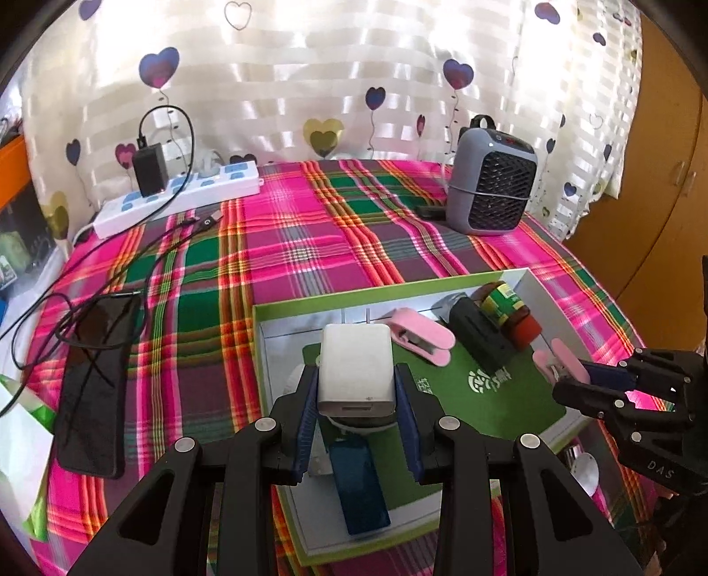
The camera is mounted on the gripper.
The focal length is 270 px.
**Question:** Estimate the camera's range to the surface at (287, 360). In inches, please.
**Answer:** That's 6.9 inches.

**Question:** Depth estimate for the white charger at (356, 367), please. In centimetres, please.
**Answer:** 11.2 centimetres.

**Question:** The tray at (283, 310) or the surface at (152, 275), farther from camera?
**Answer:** The surface at (152, 275), I'd say.

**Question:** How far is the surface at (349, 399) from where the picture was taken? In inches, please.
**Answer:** Looks like 4.0 inches.

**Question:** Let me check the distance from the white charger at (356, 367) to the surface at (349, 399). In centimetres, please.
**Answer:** It's about 1.5 centimetres.

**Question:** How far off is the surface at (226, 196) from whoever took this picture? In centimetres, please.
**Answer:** Maybe 31.1 centimetres.

